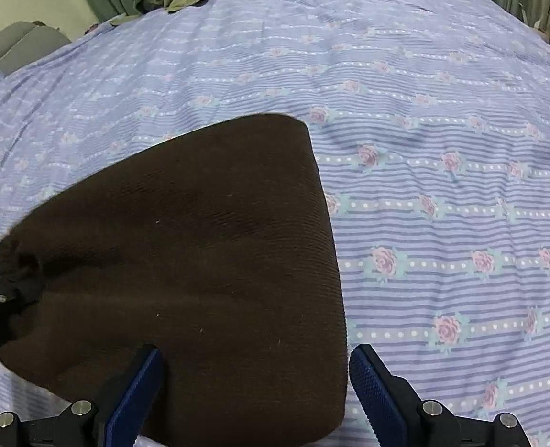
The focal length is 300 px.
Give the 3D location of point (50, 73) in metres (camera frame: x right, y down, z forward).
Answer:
(-0.727, -0.544, 0.682)

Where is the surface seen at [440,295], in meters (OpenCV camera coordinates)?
(0.119, 0.047, 0.183)

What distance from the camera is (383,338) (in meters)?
0.177

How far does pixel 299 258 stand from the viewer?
13.4 centimetres

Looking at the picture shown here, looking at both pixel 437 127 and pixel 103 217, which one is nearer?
pixel 103 217

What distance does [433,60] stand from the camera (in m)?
0.320

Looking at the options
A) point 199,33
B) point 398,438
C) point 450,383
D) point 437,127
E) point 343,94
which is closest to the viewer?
point 398,438

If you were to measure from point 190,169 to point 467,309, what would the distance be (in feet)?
0.671

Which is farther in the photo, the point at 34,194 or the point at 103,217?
the point at 34,194

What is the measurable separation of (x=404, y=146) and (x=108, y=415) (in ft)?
0.935

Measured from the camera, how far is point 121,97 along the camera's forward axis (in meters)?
0.402

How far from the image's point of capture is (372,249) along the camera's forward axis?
8.27 inches

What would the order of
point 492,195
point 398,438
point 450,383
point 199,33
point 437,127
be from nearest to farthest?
point 398,438
point 450,383
point 492,195
point 437,127
point 199,33

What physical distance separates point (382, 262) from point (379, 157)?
4.00 inches

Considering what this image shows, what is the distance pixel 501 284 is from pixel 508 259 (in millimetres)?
24

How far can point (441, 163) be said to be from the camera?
23.9cm

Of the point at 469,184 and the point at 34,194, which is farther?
the point at 34,194

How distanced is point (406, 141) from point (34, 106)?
3.013 ft

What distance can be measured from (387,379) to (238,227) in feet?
0.314

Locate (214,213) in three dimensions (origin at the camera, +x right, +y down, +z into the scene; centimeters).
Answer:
(-3.0, -0.5, 14.6)

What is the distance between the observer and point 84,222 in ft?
0.511

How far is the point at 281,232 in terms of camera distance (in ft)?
0.456

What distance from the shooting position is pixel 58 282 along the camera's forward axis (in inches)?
6.05
